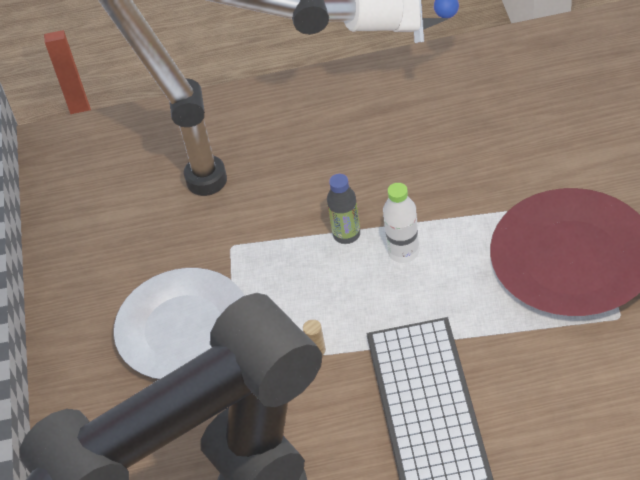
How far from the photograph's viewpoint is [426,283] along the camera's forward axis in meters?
2.143

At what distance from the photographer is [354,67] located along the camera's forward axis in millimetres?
2480

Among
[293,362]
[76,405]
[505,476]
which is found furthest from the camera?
[76,405]

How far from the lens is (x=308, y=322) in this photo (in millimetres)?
2040

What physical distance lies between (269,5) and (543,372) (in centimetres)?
68.6

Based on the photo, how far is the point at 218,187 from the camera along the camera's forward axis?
230.8 cm

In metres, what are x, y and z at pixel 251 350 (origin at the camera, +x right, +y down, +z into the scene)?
(-0.085, 0.137, 1.658)

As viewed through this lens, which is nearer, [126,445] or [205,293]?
[126,445]

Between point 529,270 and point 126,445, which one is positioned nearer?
point 126,445

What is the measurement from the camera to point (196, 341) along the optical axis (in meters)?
2.115

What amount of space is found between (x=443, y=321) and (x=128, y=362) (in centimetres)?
49.5

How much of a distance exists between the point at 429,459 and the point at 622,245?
1.635ft

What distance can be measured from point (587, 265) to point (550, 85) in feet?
1.365

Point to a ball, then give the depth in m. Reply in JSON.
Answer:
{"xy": [446, 8], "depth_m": 2.100}

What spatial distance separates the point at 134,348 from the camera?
6.926 ft

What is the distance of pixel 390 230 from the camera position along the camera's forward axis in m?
2.120

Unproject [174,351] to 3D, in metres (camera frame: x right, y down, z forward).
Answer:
(-0.229, 0.176, 2.108)

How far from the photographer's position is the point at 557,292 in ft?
6.881

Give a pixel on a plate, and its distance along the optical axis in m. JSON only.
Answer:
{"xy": [569, 251], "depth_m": 2.146}
